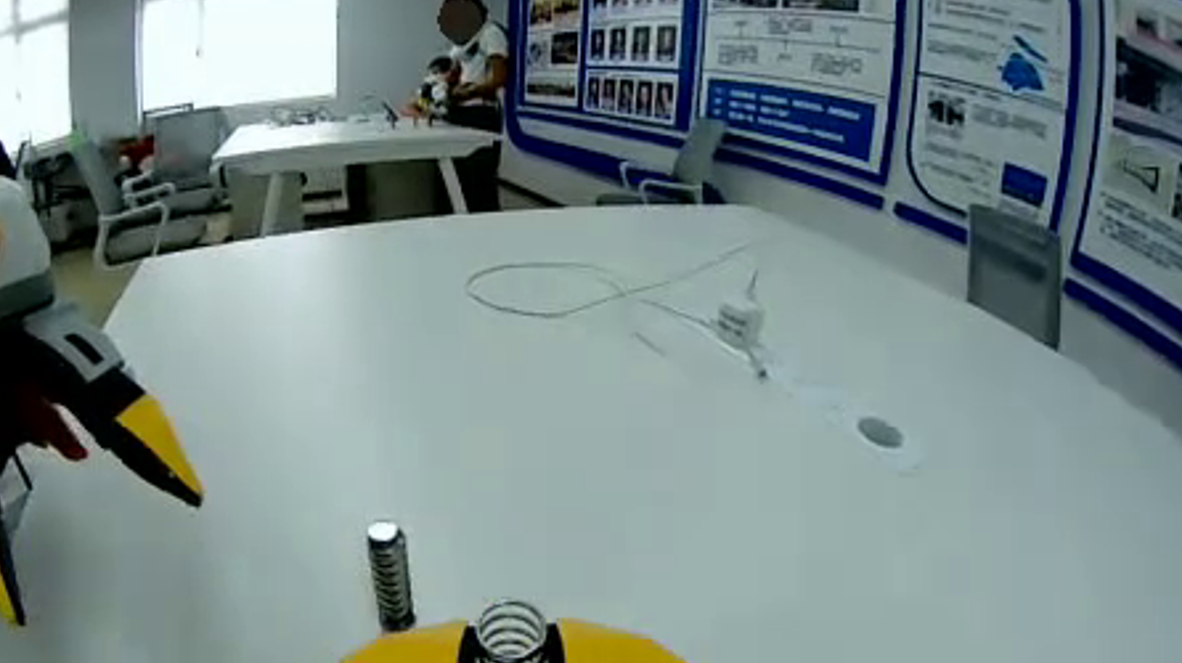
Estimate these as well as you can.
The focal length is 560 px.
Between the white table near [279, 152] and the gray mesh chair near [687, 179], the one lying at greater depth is the gray mesh chair.
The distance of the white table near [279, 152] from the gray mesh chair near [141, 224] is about 76 cm.
